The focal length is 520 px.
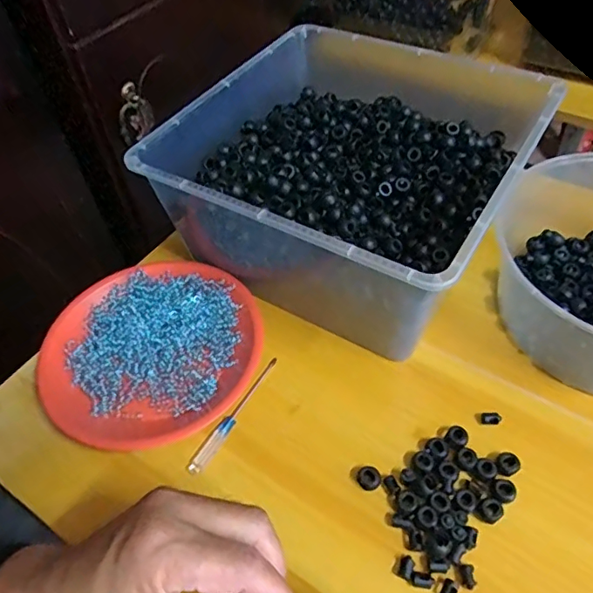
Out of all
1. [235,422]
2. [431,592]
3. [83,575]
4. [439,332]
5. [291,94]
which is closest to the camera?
[83,575]

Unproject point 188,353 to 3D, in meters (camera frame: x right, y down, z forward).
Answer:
(-0.099, 0.053, 0.475)

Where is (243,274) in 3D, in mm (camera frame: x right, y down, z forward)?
(-52, -22, 513)

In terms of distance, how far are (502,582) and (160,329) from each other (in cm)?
34.0

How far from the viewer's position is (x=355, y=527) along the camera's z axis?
15.04 inches

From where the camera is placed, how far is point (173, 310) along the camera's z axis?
19.36 inches

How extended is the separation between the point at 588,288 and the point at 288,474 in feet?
1.01

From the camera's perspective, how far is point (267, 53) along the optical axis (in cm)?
55.3

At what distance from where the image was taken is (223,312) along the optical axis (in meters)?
0.49

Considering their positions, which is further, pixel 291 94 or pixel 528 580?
pixel 291 94

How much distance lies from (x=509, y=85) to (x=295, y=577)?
1.570 feet

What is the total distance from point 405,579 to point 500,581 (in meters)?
0.07

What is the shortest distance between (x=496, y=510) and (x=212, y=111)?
1.415 feet

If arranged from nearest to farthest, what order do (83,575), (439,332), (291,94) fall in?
(83,575) → (439,332) → (291,94)

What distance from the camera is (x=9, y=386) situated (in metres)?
0.47

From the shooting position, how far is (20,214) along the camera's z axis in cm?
61.1

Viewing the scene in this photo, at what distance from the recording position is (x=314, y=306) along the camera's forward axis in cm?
47.2

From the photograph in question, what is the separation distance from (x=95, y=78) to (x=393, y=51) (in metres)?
0.32

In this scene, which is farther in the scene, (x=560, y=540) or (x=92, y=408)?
(x=92, y=408)

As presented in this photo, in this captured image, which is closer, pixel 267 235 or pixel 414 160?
pixel 267 235

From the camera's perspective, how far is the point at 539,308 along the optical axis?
45.1 centimetres

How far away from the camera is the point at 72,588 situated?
24.2cm

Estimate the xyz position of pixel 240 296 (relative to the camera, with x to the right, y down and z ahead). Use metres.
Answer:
(-0.054, 0.000, 0.496)
